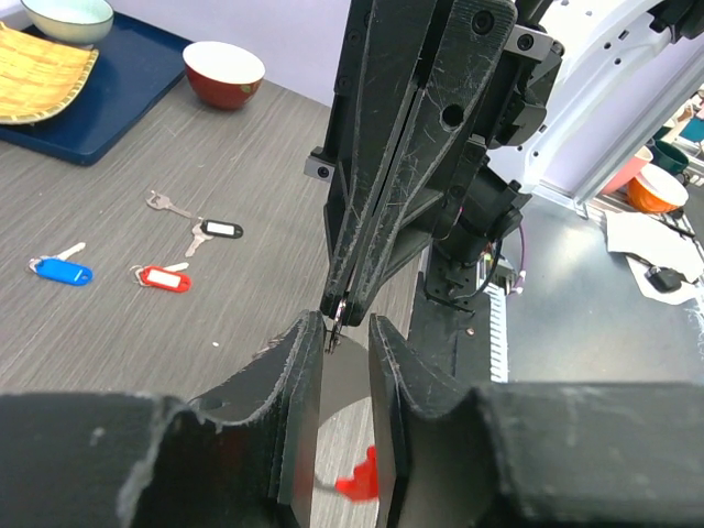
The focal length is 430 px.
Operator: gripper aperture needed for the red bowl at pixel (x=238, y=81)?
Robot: 10.9 cm
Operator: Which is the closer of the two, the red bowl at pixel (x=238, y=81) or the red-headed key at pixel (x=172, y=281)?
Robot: the red-headed key
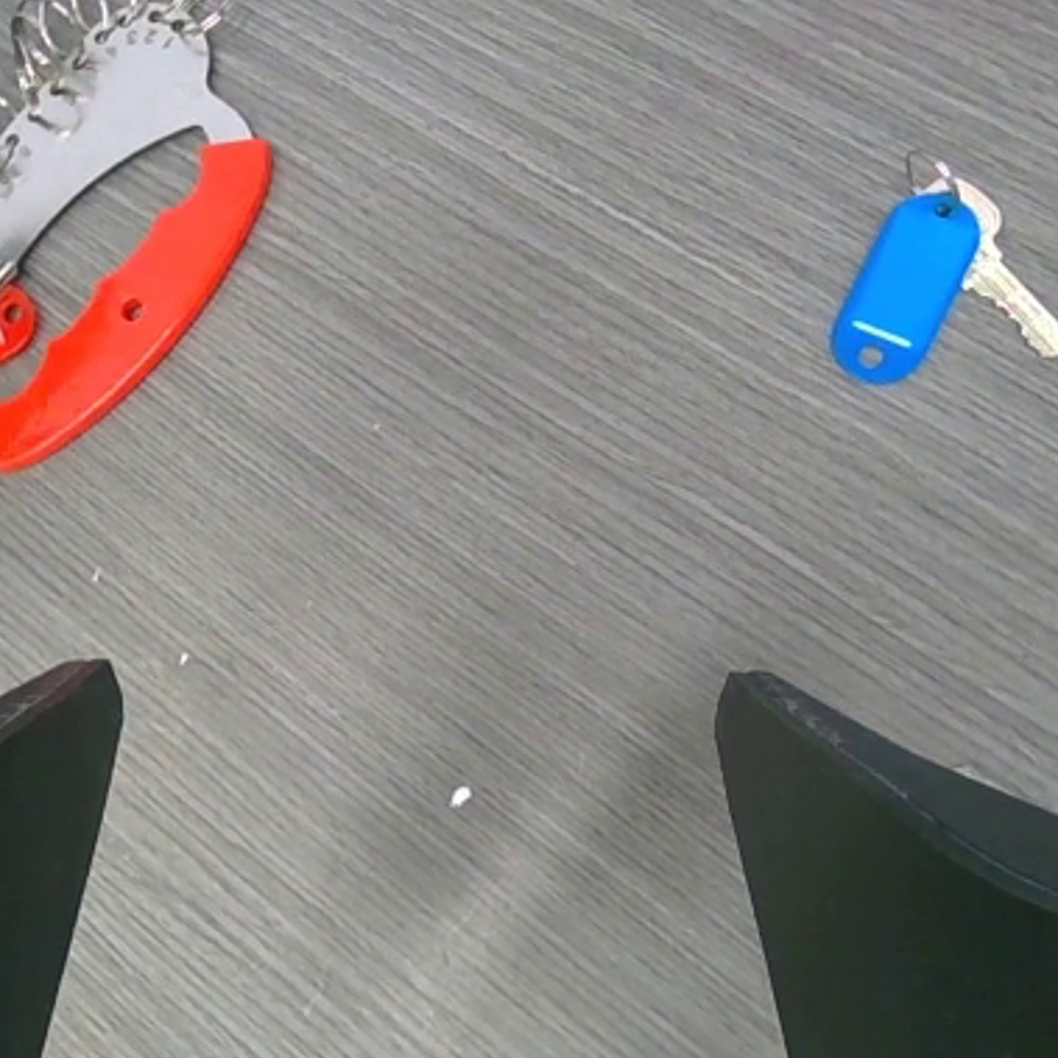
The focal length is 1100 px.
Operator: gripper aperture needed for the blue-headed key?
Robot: 2.3 cm
